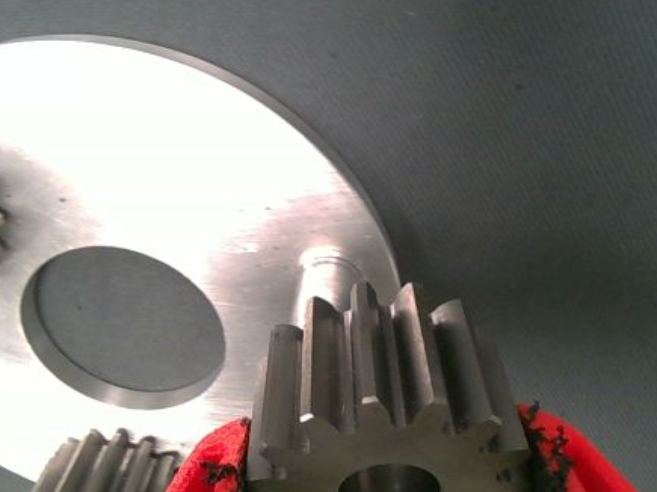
(1) i need the depth for the bare peg @ x=325, y=264
Solution: 13cm
(2) Estimate the extra distance from the camera to point x=437, y=171 compared with the smaller gear @ x=379, y=426.
Solution: 5cm
(3) Say how far point x=402, y=171 is from the plate @ x=147, y=147.
Solution: 5cm
(4) What is the depth value of the plate @ x=147, y=147?
Solution: 12cm
(5) Can you tell me which is farther away, point x=417, y=412 or point x=80, y=38?
Solution: point x=80, y=38
(6) Can you tell how far point x=402, y=171 is from the camera?
Solution: 13cm
(7) For point x=305, y=50 and point x=400, y=346, which is farther from the camera?
Solution: point x=305, y=50
(8) How long would a straight line from the bare peg @ x=325, y=264 to point x=305, y=50 be?
Solution: 4cm
